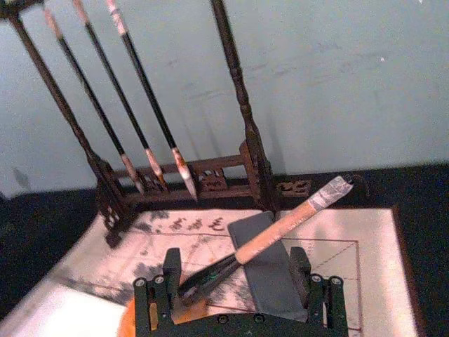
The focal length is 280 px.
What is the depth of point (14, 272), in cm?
47.9
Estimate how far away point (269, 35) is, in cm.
35.7
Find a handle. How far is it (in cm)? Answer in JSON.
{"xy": [337, 187], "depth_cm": 21.0}
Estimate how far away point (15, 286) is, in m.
0.44
